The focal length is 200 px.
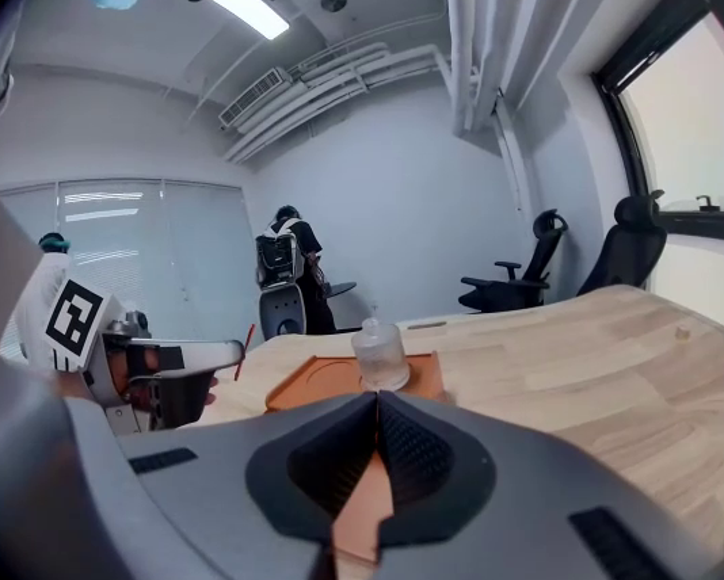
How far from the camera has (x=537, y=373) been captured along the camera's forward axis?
0.257m

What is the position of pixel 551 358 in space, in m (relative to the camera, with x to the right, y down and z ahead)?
(0.336, 0.124, 0.273)

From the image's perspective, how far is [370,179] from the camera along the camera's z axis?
202.3 cm

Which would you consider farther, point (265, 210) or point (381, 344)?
point (265, 210)

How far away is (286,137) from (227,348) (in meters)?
3.071

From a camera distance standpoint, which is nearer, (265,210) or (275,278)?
(275,278)

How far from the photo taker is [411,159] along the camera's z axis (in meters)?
1.826

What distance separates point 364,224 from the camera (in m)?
2.164

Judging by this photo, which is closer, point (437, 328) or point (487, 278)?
point (437, 328)

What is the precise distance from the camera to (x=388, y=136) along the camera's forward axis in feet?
6.055

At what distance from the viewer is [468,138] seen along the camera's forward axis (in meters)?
1.576

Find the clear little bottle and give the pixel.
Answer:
[380, 347]

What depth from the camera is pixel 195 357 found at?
14.3 cm

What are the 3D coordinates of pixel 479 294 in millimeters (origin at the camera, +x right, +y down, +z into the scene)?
(850, 34, 1356)

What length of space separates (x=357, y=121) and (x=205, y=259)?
225.5 cm

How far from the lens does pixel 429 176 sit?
1809 mm

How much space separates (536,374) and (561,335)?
0.490 feet

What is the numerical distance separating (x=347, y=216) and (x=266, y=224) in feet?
3.951
